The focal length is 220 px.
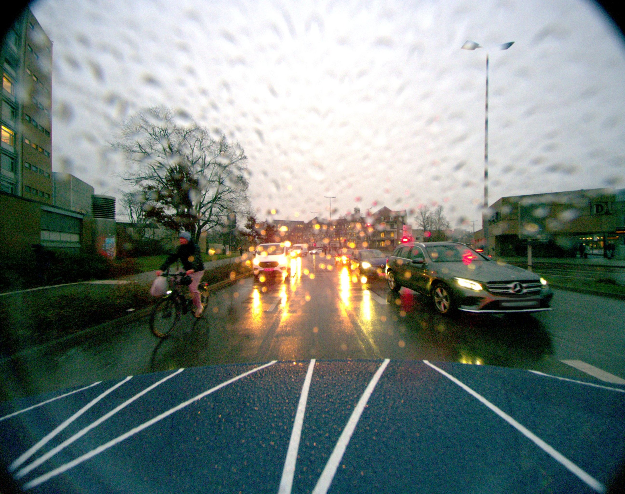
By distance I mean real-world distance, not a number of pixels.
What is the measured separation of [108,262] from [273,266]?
335 inches

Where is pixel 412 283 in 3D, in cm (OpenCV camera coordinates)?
(270, 94, 602)

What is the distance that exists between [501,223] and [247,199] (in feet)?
111

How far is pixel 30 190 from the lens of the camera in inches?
1339

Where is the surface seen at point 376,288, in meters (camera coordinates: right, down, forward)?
(2.52, 1.57, 8.86)

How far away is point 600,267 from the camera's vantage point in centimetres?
1546

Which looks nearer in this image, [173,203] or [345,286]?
[173,203]

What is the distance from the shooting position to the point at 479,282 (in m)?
4.13

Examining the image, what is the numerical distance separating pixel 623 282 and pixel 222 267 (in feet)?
62.8

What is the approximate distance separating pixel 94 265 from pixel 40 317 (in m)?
8.97

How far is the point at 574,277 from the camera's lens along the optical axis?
10.9 metres

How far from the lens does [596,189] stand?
77.5 feet

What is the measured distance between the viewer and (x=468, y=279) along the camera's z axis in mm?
4256

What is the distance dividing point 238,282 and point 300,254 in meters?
30.5

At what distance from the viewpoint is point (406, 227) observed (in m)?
44.4

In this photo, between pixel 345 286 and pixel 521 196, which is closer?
pixel 345 286

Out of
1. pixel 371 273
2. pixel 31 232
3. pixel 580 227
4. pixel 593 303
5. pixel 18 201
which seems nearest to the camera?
pixel 593 303

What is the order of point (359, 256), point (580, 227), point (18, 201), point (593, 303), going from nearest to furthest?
point (593, 303) < point (359, 256) < point (18, 201) < point (580, 227)

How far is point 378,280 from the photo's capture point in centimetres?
1023

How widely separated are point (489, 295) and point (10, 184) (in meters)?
53.2

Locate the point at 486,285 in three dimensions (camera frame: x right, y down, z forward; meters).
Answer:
(3.23, 0.67, 4.10)

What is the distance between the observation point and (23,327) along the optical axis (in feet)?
11.1

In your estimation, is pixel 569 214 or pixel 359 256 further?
pixel 569 214
